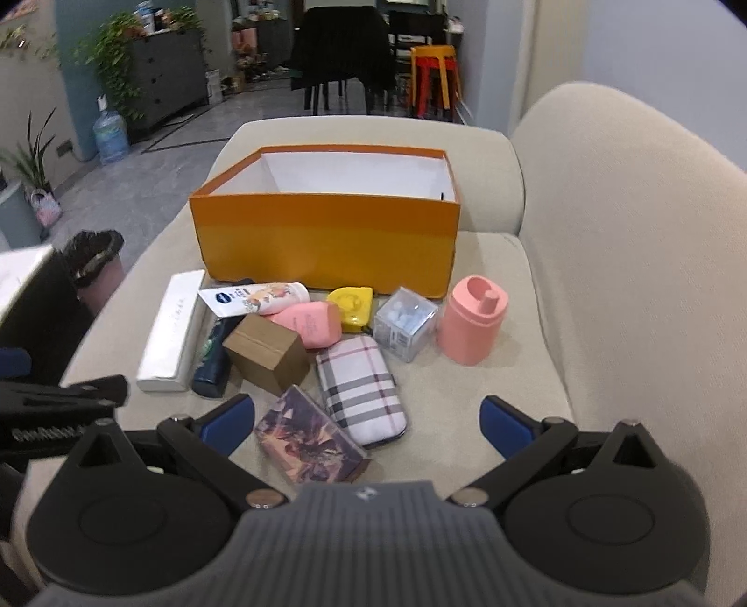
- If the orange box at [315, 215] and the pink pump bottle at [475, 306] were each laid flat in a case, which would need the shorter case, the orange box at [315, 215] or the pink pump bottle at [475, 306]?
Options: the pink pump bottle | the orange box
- the pink pump bottle
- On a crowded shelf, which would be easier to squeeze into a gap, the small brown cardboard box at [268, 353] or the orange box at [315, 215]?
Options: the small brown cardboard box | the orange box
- the small brown cardboard box
